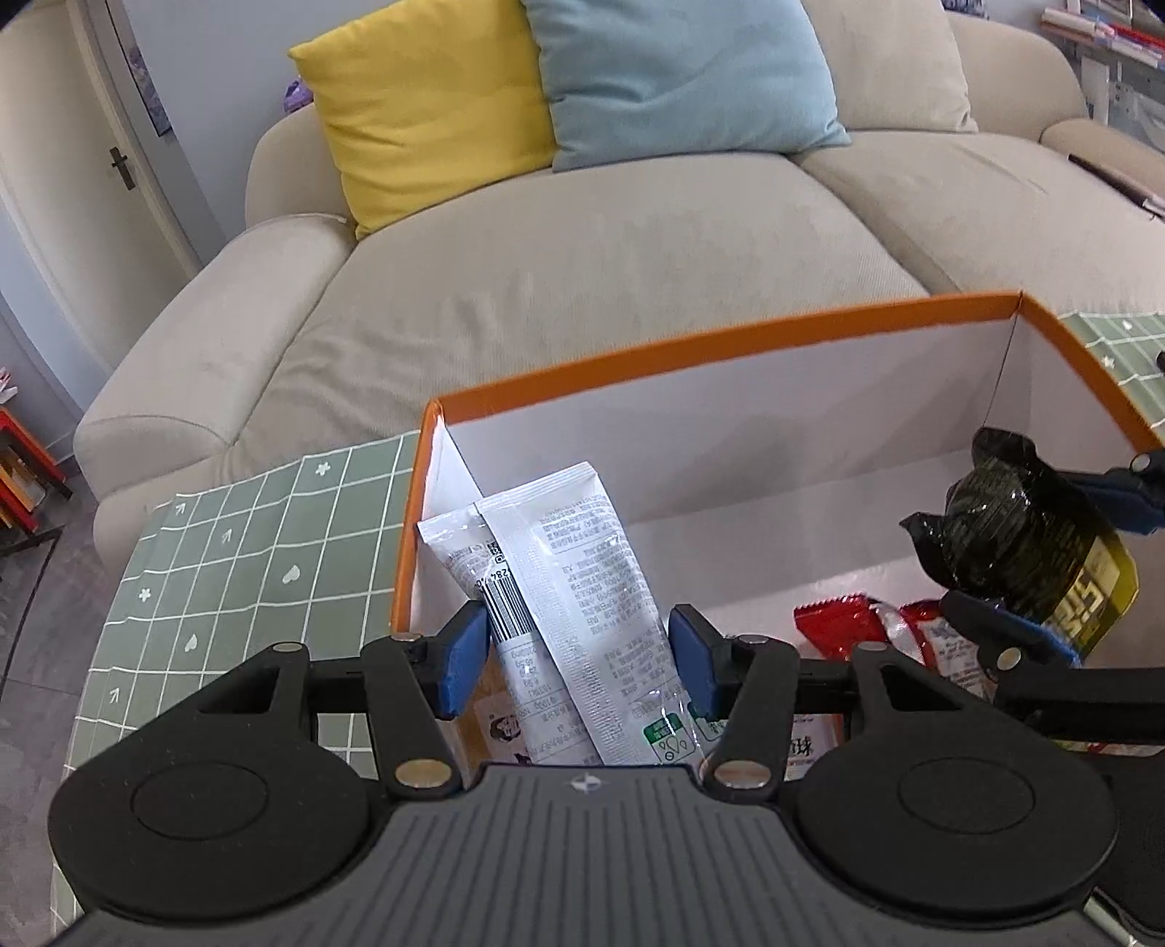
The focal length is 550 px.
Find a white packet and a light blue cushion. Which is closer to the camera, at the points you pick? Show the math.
White packet: at (555, 527), depth ≈ 15.7 cm
Light blue cushion: at (637, 77), depth ≈ 59.1 cm
Compare the depths: 15.7 < 59.1
Closer to the camera: white packet
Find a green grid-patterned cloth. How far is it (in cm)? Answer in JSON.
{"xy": [289, 553], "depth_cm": 33.7}
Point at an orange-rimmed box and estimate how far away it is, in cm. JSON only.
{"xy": [762, 458], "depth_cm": 25.6}
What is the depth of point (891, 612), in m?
0.200
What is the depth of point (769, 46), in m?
0.545
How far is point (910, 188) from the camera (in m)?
0.487
